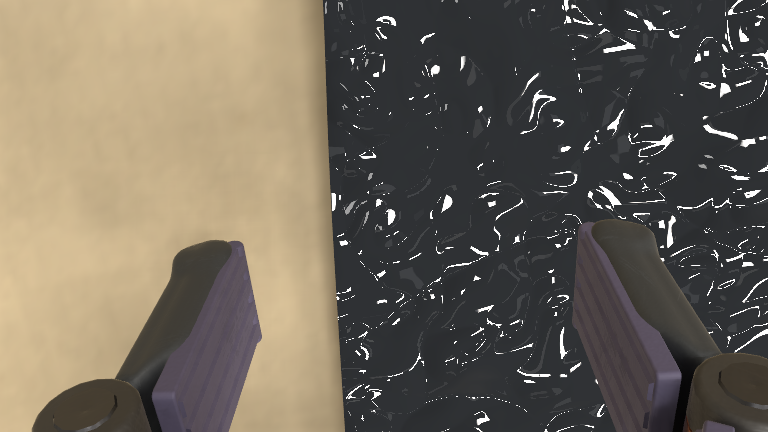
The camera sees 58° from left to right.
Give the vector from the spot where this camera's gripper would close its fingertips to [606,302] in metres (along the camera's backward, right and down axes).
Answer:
(0.016, 0.032, -0.004)

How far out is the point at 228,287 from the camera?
0.13m

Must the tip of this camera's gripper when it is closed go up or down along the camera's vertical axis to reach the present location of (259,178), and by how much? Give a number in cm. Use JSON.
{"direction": "up", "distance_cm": 2.8}

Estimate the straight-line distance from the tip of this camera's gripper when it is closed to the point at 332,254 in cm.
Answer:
5.1

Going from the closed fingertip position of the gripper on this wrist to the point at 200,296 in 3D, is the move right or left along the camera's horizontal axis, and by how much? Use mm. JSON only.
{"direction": "left", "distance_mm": 38}

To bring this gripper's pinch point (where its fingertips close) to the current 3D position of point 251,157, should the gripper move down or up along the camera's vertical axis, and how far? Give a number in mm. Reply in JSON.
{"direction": "up", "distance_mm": 33}

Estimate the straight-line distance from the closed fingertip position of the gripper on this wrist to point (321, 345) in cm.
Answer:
5.8

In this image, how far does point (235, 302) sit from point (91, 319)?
0.07m

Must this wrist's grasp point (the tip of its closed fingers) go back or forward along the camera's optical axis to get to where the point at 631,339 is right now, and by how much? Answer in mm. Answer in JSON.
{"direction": "back", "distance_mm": 27}

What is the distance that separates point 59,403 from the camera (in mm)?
100

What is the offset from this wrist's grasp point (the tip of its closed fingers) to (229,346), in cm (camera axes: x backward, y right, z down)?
(0.8, -3.4, 0.5)

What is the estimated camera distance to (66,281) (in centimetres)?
18.3

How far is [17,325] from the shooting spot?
185 millimetres

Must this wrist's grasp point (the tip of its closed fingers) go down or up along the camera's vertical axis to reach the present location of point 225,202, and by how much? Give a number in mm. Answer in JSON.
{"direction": "up", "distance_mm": 22}

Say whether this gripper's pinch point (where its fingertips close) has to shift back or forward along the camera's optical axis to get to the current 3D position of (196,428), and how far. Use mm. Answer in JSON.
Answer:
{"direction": "back", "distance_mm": 27}

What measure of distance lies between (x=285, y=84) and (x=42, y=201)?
0.07 metres

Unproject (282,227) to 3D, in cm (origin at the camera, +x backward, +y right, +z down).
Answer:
(-18.0, -2.6, 0.3)

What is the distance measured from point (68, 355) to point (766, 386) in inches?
6.52

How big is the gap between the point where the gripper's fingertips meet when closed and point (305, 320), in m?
0.06

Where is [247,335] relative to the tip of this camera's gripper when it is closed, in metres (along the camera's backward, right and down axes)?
(-0.004, -0.033, 0.005)
